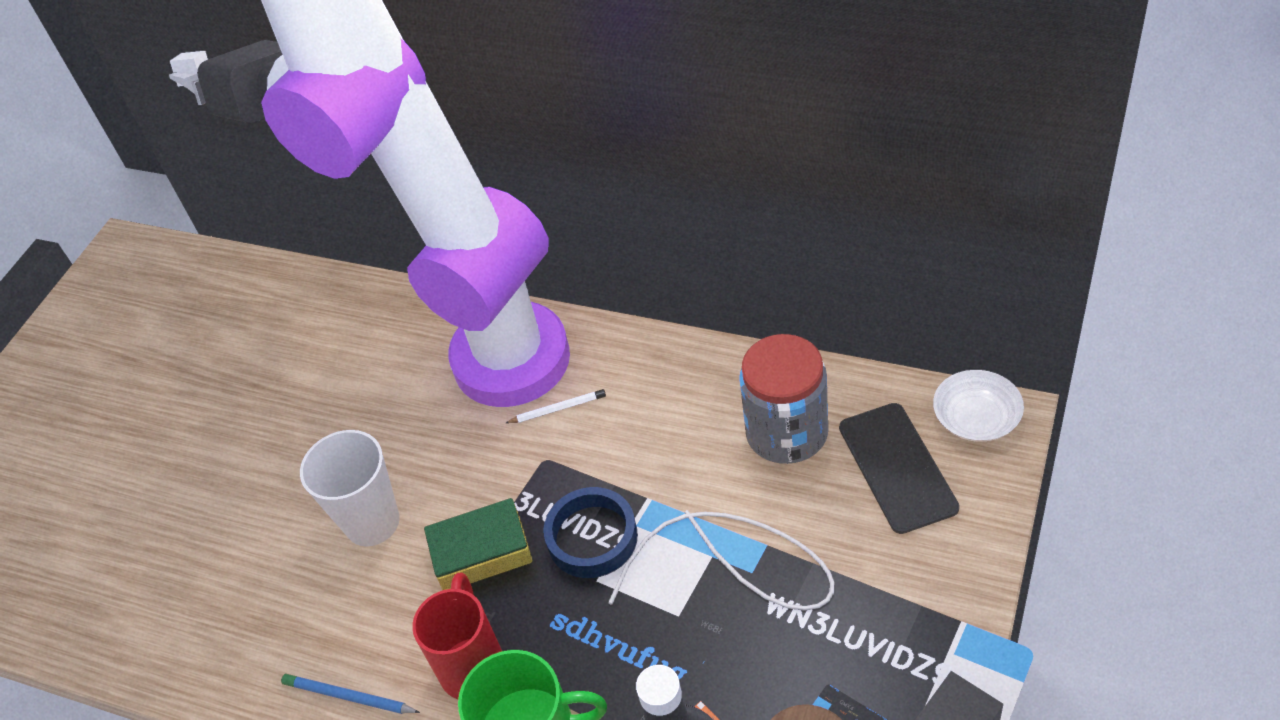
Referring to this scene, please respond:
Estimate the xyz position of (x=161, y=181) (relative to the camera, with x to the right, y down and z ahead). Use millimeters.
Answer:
(-1166, -435, 3180)

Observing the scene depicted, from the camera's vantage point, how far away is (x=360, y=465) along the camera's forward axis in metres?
1.37

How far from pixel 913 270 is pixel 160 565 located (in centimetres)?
89.2

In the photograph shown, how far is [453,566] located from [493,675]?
139 mm

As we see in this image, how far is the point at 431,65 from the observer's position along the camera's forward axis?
150.7 centimetres

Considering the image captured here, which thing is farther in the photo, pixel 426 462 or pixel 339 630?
pixel 426 462

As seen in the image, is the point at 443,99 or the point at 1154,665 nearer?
the point at 443,99

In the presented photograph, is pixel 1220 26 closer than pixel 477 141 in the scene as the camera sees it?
No

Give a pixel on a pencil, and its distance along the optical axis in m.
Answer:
[558, 406], 1.447 m

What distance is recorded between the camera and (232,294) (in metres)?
1.64

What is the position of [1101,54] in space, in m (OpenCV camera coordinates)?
(0.422, -0.280, 1.194)

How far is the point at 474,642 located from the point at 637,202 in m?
0.61

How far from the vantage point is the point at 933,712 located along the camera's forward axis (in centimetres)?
112.4

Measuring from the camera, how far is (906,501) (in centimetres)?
131.3

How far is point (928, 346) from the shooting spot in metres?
1.59

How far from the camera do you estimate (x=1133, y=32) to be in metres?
1.17

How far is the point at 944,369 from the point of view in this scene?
1613 millimetres

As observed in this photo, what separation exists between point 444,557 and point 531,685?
163mm
